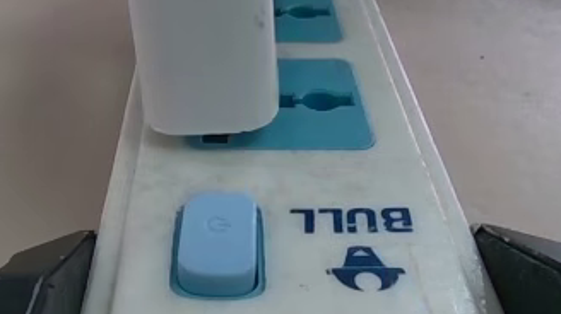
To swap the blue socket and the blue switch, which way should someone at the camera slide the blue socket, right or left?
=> Left
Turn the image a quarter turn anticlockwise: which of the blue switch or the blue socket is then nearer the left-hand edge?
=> The blue socket
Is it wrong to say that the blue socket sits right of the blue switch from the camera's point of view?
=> No
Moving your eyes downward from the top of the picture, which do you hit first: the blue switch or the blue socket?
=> The blue socket
